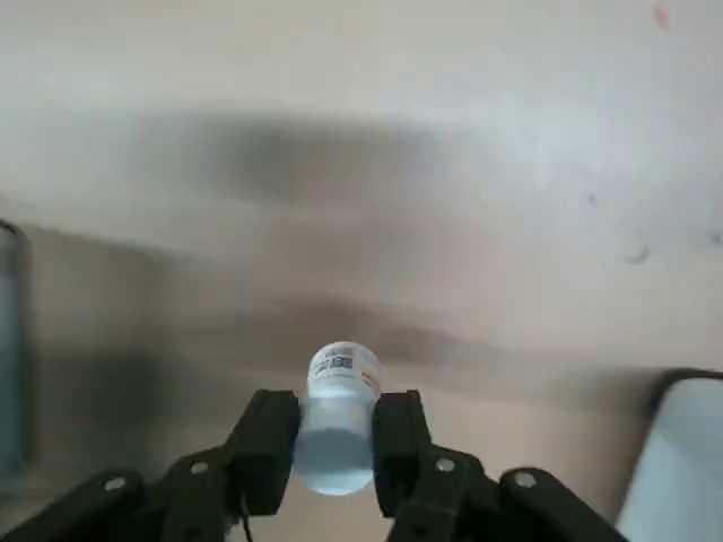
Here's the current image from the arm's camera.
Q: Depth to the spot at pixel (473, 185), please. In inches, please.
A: 8 inches
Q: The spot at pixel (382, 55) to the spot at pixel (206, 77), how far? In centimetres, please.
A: 8 centimetres
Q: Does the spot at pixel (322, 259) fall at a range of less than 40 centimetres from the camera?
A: Yep
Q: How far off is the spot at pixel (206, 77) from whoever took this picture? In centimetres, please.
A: 19 centimetres
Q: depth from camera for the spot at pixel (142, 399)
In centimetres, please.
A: 23 centimetres
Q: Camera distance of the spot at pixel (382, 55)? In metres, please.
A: 0.18 metres
